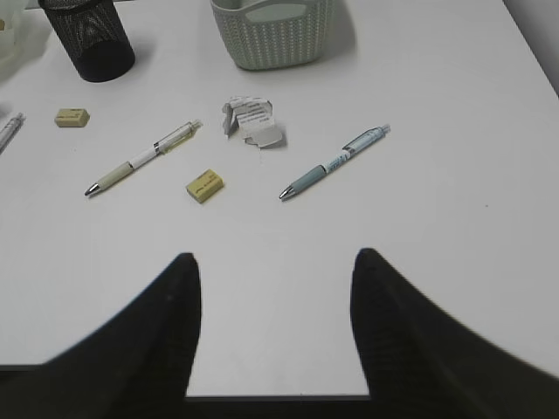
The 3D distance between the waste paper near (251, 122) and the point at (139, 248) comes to 170 mm.
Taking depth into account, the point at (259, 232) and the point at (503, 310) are 206 mm apart.
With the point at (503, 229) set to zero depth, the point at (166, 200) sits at 56 mm.
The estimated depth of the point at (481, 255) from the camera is 357 mm.
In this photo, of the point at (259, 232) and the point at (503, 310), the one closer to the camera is the point at (503, 310).
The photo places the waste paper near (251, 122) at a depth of 451 mm.
